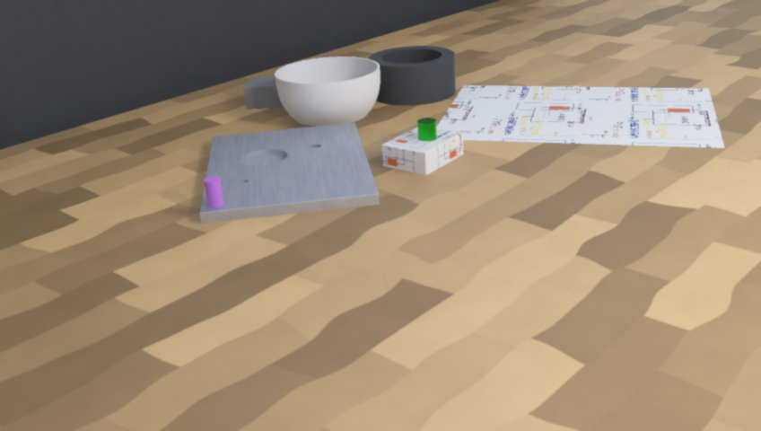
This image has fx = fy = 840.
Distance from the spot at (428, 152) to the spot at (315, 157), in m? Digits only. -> 0.118
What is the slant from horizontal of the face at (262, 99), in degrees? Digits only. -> 90
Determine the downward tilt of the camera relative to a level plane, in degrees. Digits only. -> 24
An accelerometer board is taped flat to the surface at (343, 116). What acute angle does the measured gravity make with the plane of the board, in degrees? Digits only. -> 31
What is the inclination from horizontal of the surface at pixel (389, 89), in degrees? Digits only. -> 90
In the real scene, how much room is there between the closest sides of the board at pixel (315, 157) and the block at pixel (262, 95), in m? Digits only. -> 0.121
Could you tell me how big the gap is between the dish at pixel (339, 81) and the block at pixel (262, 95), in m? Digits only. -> 0.014
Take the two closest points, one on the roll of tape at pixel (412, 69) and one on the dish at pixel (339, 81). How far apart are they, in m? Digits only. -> 0.009
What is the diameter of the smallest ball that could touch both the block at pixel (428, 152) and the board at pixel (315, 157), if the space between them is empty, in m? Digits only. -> 0.016
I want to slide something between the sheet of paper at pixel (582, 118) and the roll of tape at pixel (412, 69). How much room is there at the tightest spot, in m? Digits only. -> 0.004
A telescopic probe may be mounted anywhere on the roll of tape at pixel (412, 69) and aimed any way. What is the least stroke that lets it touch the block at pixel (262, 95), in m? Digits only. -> 0.106
